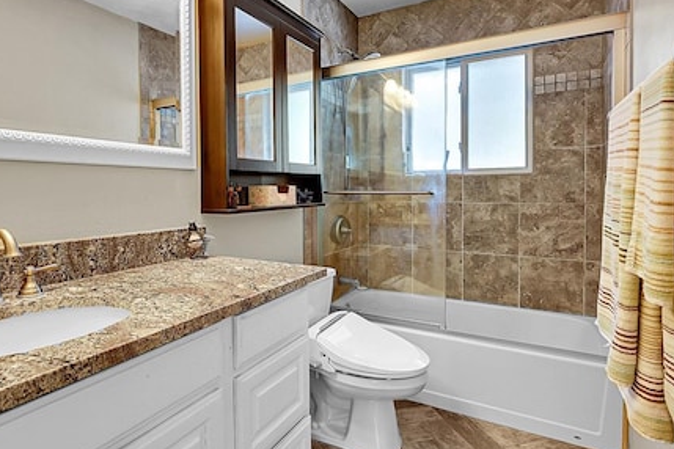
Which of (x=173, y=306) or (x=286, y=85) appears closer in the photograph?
(x=173, y=306)

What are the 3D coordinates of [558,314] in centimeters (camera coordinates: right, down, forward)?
(135, 54, 271)

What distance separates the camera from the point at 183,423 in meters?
0.92

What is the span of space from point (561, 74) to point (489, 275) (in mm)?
1349

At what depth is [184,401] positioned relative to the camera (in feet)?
3.03

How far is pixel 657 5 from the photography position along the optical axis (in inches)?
53.2

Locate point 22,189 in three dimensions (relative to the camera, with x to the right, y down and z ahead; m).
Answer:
(-0.88, -0.10, 1.08)

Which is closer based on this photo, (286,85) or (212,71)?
(212,71)

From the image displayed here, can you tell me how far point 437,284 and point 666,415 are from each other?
175cm

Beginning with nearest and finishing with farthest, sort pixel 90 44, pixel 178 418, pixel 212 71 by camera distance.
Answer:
1. pixel 178 418
2. pixel 90 44
3. pixel 212 71

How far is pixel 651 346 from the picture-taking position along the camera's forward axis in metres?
1.01

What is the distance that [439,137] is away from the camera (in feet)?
8.77

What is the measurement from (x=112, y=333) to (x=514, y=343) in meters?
1.98

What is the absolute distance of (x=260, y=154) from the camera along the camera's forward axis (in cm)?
186

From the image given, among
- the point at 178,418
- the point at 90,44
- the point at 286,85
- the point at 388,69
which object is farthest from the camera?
the point at 388,69

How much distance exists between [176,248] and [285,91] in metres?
0.95

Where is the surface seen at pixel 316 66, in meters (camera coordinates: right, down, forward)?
(-0.13, -0.92, 2.35)

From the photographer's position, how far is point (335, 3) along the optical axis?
281cm

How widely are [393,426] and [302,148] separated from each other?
141 centimetres

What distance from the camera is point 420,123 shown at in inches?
106

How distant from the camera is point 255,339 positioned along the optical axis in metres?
1.15

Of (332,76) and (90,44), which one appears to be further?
(332,76)

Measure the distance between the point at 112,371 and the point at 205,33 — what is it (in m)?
1.38
